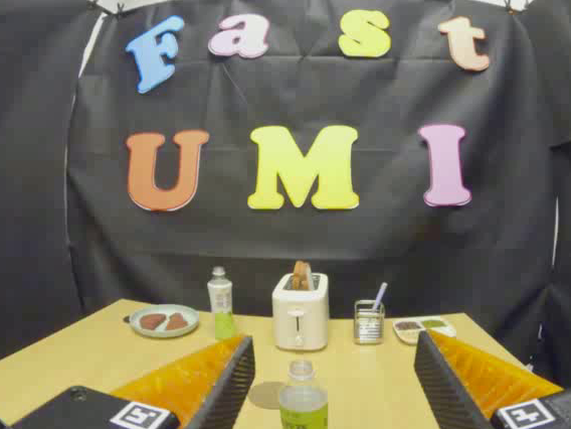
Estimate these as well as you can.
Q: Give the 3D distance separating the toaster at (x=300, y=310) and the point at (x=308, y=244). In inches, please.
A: Around 12.9 inches.
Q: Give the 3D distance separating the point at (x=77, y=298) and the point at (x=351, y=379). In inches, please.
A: Around 44.0 inches.
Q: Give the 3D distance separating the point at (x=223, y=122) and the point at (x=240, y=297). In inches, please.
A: Around 26.4 inches.
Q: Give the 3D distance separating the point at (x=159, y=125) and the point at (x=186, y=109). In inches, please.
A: Around 4.7 inches.
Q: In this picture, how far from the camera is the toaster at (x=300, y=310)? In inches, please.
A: Around 28.2 inches.
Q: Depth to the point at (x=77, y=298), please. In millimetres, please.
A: Around 1083 millimetres.
